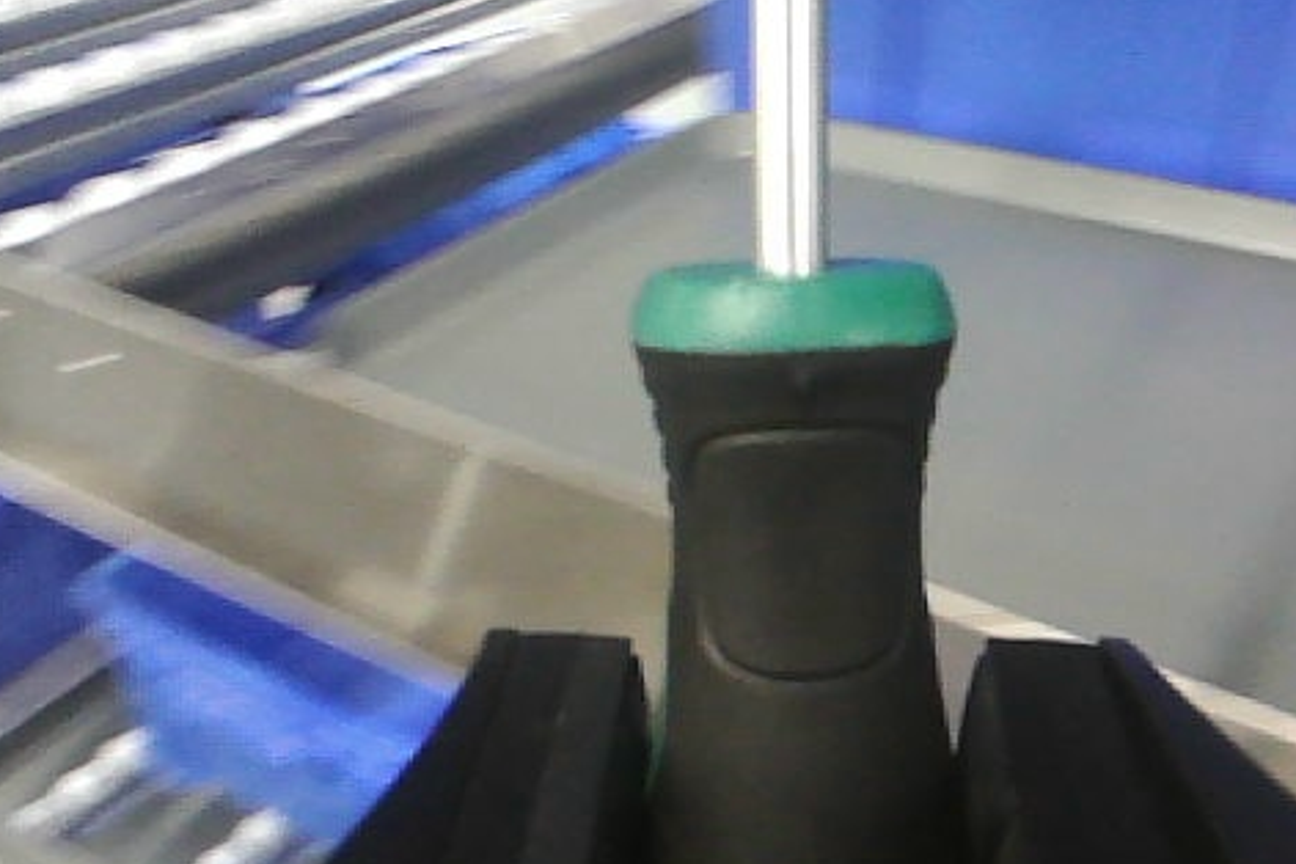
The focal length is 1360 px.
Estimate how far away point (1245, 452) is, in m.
0.38
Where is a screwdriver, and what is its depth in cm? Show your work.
Location: (807, 837)
Edges: (657, 420), (932, 416)
Apparent size = √((932 - 657)² + (420 - 416)²) = 275 px
Actual size ≈ 2.0 cm
Depth = focal length × actual size / apparent size = 1360 × 2.0 / 275 = 9.9 cm
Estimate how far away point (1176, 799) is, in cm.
9.0
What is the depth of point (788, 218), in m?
0.10
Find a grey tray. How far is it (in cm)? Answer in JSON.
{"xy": [1261, 438], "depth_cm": 38.7}
